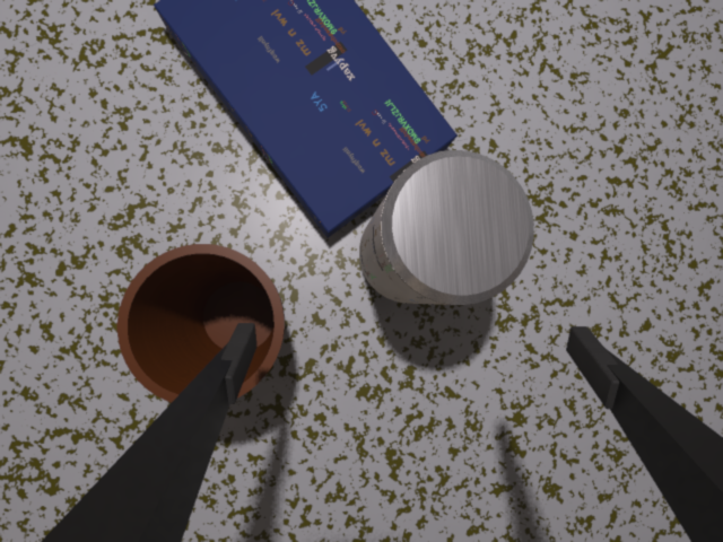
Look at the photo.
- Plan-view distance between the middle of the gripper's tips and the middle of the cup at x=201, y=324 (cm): 8 centimetres
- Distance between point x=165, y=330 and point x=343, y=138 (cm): 15 centimetres
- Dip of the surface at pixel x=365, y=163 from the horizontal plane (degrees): 0 degrees
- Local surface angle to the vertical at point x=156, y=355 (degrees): 4 degrees
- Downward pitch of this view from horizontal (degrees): 84 degrees
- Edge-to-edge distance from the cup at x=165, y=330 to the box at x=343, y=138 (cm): 5 centimetres
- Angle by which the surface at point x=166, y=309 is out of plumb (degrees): 5 degrees
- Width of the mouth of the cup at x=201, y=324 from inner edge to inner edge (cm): 6 centimetres
